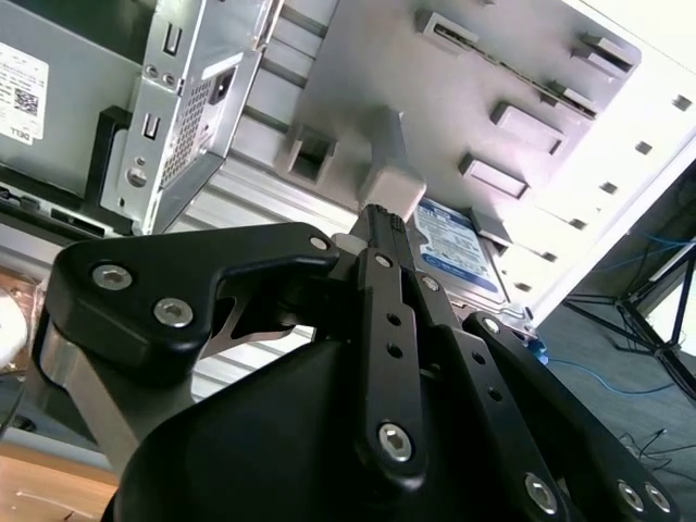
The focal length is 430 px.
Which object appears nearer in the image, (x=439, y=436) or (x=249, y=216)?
(x=439, y=436)

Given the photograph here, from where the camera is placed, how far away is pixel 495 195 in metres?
0.370

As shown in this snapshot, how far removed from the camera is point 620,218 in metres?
0.385

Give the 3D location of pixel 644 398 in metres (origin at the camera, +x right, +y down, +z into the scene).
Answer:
(1.153, 0.543, 1.649)

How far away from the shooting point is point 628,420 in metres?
1.715

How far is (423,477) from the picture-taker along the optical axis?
6.2cm

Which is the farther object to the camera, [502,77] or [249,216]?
[249,216]

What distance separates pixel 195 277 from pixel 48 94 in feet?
0.561

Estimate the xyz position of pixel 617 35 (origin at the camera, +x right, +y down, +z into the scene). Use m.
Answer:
(0.193, -0.159, 0.303)

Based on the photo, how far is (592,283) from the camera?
4.527 feet

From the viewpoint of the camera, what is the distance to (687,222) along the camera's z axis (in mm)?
1246

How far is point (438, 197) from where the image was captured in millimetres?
375

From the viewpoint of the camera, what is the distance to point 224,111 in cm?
33.8

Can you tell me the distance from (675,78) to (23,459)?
1.099 metres

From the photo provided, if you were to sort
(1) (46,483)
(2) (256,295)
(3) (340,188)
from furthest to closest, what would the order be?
(1) (46,483)
(3) (340,188)
(2) (256,295)

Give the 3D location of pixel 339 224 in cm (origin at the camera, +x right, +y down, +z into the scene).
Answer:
(-0.7, -3.2, 40.2)

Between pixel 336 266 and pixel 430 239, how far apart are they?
0.192 meters

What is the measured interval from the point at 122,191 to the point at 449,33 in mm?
234

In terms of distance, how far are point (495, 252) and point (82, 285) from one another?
12.27 inches

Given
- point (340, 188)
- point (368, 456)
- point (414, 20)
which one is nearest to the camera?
point (368, 456)

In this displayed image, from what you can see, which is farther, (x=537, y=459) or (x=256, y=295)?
(x=256, y=295)

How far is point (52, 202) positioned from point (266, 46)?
193 millimetres

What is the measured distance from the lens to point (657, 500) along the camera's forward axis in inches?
3.12
